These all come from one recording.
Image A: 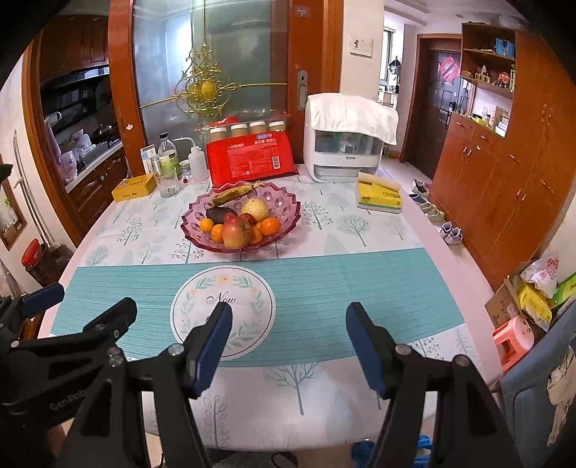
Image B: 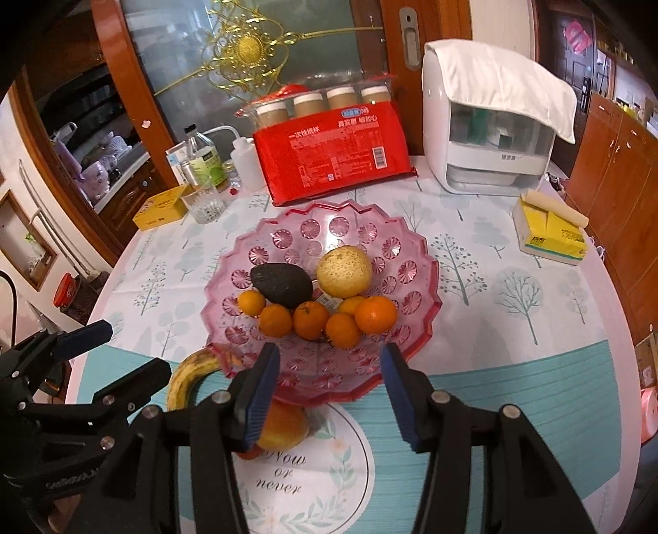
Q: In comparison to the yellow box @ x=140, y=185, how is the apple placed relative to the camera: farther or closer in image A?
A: Closer
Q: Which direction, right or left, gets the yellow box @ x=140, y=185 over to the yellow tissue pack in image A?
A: Right
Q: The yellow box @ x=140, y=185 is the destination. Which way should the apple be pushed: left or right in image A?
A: Left
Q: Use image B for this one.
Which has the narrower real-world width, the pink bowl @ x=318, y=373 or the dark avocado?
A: The dark avocado
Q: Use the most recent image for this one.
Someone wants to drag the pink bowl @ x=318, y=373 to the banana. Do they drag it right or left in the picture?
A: Left
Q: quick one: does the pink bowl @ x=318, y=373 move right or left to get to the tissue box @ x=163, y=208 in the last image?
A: Left
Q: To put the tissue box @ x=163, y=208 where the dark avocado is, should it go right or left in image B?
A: Right
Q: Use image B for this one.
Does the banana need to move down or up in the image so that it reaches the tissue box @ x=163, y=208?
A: Up
